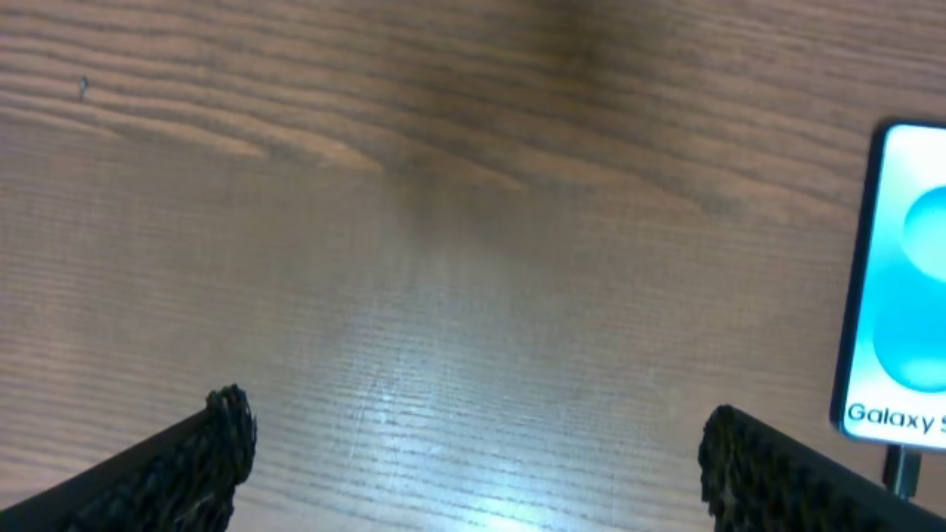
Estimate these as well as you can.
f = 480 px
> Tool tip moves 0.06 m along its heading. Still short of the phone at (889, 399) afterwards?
yes
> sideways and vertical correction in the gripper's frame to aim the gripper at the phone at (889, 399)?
right: 8.2 in; down: 3.7 in
